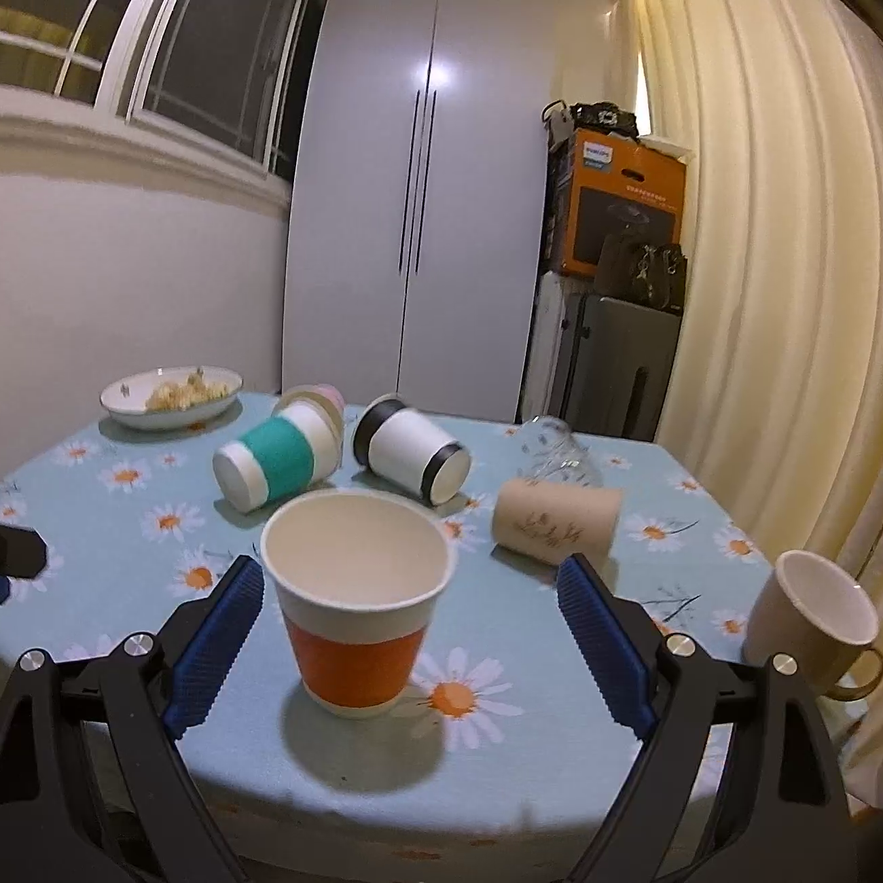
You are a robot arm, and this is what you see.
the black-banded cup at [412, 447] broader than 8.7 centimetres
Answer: no
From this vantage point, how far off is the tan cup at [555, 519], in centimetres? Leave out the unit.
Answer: 26.4
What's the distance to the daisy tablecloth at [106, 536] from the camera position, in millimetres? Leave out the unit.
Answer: 259
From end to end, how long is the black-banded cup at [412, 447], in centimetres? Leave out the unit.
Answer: 10.8
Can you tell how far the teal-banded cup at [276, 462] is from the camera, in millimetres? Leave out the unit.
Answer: 311
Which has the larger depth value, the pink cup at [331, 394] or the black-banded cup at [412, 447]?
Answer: pink cup
